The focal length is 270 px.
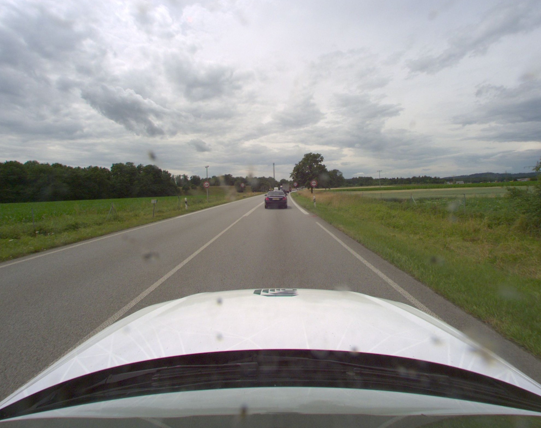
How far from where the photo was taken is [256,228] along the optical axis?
34.7 ft

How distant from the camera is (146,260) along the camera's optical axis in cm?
600

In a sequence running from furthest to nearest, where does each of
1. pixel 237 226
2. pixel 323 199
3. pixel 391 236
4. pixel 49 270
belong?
pixel 323 199 → pixel 237 226 → pixel 391 236 → pixel 49 270

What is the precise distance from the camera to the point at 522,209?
840cm

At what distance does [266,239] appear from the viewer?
819 centimetres

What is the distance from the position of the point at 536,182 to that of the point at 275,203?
1416cm

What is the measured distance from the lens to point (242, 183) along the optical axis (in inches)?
2097

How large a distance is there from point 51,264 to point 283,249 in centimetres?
504

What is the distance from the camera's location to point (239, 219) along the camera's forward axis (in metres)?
14.0

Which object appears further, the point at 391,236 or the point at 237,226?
the point at 237,226

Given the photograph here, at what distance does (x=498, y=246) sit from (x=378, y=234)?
2955 mm

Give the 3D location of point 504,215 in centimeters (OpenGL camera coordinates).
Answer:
(991, -5, -1129)

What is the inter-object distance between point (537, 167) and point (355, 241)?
5939 mm

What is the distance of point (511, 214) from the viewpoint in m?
10.8

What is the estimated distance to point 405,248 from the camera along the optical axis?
645cm

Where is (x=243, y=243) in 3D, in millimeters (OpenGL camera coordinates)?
(-778, -797, -7636)

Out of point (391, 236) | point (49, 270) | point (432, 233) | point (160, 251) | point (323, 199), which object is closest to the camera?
point (49, 270)

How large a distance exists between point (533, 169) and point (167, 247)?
10.9m

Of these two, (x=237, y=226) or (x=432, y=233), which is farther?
(x=237, y=226)

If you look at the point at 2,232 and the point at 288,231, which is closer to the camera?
the point at 288,231

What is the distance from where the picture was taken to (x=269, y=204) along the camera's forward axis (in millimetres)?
20151

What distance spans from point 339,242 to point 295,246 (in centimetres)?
130

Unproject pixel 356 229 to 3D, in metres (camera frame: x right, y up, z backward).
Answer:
(2.95, -0.50, -9.26)
